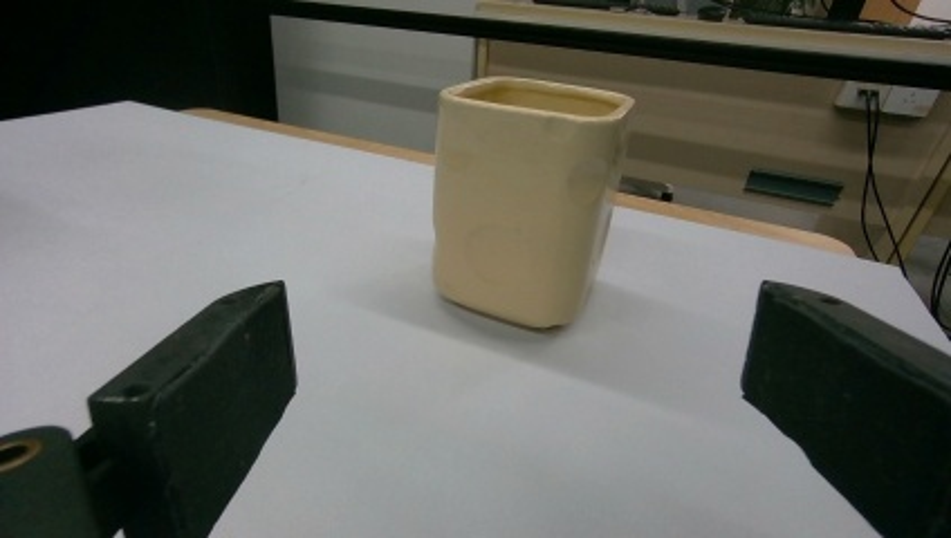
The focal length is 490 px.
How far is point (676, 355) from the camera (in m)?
0.24
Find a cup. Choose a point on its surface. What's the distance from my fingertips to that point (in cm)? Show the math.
Where the fingertips would meet: pixel (513, 297), depth ≈ 11.2 cm
Cup: pixel (530, 133), depth ≈ 20.0 cm
Forward = object depth − fingertip depth = 20.0 − 11.2 = 8.8 cm
Right of the fingertips ≈ 1.4 cm
Down from the fingertips ≈ -6.2 cm
Distance = √(forward² + right² + down²) = √(8.8² + 1.4² + (-6.2)²) = 10.9 cm
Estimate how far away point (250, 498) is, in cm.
16.1
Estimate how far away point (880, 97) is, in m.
1.07
